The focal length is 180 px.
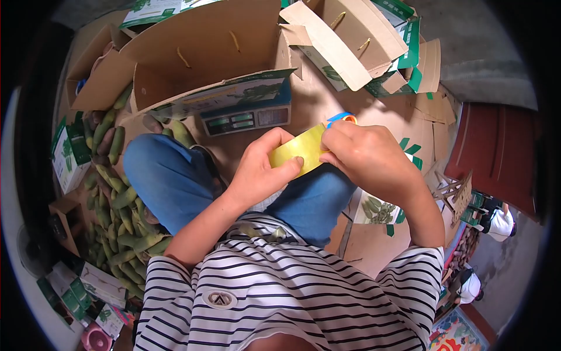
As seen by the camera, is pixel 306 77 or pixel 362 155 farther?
pixel 306 77

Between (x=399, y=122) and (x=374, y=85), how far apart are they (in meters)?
0.288

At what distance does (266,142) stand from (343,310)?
234mm

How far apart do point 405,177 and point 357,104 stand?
70.2cm

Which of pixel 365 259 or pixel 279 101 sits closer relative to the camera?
pixel 279 101

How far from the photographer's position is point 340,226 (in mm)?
870

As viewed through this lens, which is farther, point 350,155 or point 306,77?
point 306,77

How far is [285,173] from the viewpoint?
20.3 cm

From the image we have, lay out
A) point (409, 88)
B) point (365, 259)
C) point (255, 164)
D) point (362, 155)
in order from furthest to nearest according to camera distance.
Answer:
point (365, 259), point (409, 88), point (255, 164), point (362, 155)

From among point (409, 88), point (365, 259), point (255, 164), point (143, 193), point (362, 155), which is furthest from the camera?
point (365, 259)

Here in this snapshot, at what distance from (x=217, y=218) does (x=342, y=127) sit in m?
0.190

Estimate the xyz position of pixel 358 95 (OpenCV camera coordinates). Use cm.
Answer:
(39.2, -38.9, 69.5)

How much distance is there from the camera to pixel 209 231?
0.241 metres

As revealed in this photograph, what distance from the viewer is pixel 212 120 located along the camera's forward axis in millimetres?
603

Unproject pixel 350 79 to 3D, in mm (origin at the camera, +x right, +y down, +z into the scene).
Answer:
(226, -294, 436)

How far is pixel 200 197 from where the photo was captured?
15.31 inches

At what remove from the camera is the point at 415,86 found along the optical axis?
1.444 ft

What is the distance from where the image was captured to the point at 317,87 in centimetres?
68.3

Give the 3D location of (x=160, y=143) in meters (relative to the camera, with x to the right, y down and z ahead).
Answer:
(-0.240, -0.076, 0.322)

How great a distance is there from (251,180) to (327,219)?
0.230 m

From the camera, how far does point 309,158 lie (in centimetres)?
23.2

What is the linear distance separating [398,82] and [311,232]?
0.591 m

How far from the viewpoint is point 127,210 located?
65.6cm
